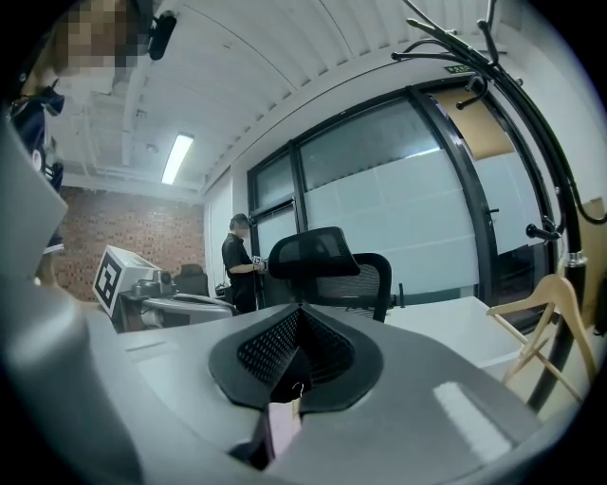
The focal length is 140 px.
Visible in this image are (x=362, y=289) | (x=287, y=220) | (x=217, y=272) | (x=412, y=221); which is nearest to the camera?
(x=362, y=289)

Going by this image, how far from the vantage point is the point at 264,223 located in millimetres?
2045

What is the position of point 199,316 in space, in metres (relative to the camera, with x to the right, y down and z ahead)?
(-0.106, 0.081, 0.117)

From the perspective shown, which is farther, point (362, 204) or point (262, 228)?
point (262, 228)

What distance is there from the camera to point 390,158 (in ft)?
3.806

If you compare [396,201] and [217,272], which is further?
[217,272]

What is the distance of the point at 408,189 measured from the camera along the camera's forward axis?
105.6cm

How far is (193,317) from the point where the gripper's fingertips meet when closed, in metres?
0.109

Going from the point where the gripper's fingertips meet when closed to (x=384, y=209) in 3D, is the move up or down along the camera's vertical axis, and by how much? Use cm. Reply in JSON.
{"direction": "up", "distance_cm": 30.7}

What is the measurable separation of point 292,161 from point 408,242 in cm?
160.4

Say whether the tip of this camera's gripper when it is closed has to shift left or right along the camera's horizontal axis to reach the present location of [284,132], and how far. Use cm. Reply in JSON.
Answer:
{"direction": "left", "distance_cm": 24.0}

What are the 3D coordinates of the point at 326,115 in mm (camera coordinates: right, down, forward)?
(283, -1475, 1393)

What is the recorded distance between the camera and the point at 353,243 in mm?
1332

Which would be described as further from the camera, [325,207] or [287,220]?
[287,220]

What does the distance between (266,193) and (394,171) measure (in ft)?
5.585

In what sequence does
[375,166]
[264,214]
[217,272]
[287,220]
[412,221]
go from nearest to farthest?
[412,221] < [375,166] < [287,220] < [264,214] < [217,272]

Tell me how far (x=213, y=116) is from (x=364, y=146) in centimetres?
187.7

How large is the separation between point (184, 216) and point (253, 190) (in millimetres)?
1648

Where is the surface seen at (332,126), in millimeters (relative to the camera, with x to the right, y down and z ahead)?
(367, -1397, 1507)

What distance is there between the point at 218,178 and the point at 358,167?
95.75 inches

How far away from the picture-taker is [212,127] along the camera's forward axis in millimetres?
1468

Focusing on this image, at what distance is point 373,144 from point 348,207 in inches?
29.32

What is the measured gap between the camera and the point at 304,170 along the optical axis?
172.4 cm

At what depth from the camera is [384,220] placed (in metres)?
1.177

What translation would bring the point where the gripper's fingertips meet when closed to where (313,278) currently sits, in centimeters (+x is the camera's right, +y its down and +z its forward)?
(4.3, 8.7, 38.2)

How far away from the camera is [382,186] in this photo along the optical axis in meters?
1.181

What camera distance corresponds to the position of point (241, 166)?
2143mm
